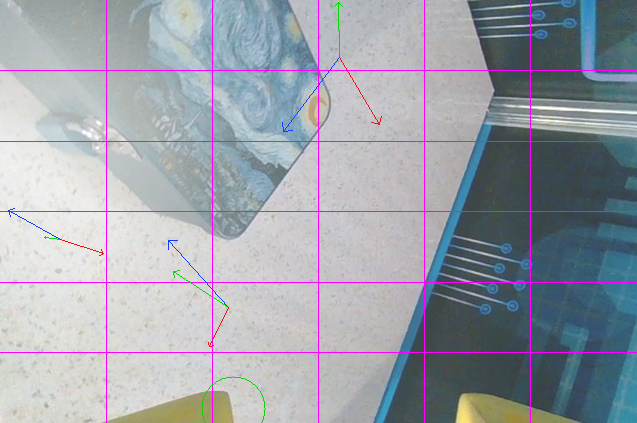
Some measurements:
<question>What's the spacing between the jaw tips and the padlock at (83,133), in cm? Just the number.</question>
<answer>21.0</answer>
